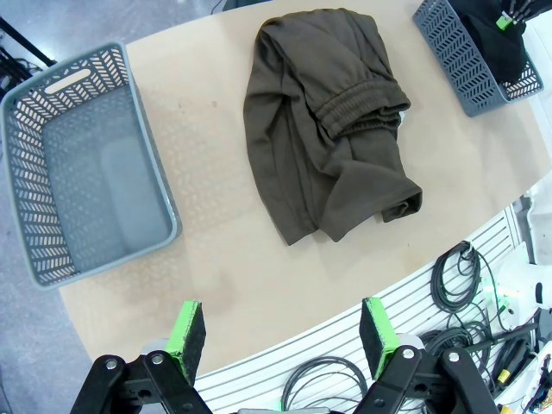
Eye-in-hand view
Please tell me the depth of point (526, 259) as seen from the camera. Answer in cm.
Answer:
72.8
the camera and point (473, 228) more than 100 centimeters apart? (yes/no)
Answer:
no
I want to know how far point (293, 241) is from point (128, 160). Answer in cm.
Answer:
29.4
